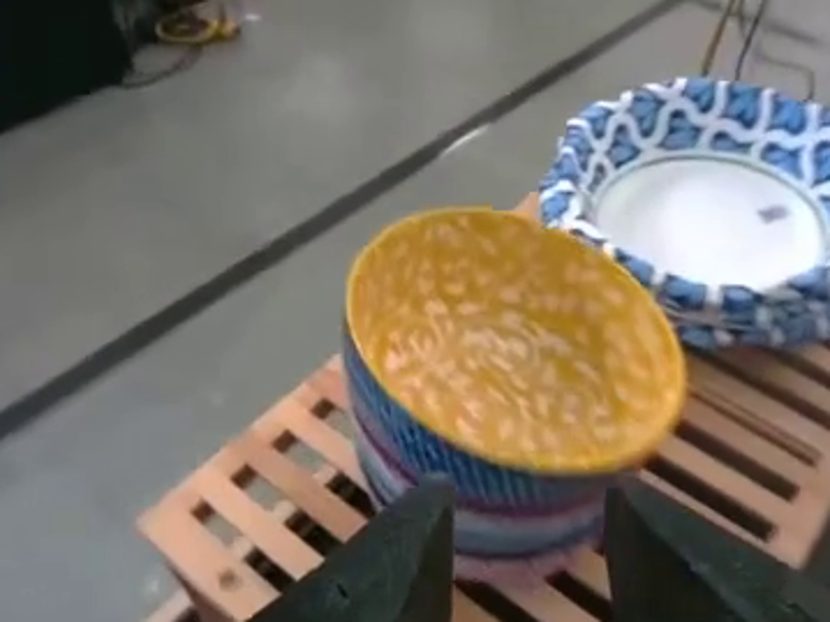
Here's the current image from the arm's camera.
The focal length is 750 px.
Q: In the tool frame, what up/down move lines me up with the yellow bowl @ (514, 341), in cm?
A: down by 3.6cm
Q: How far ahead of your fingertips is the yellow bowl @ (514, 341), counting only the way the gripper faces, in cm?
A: 19.4cm
